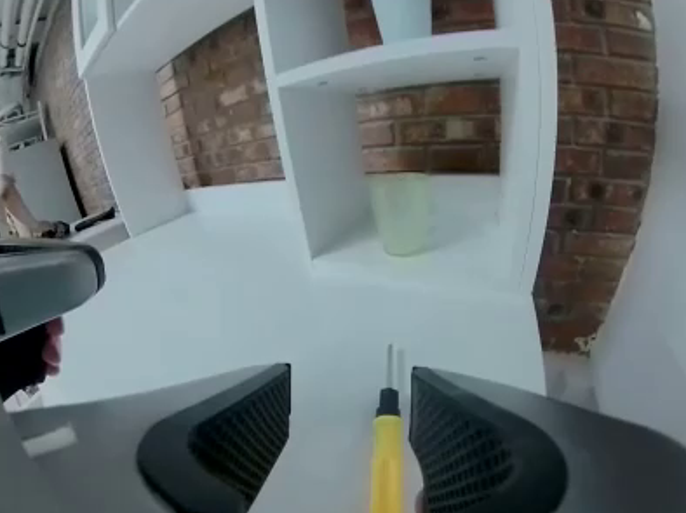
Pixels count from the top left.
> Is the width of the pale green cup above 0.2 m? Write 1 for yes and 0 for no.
0
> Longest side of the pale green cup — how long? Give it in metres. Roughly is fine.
about 0.11 m
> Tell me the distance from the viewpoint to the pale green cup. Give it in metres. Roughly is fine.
about 0.32 m
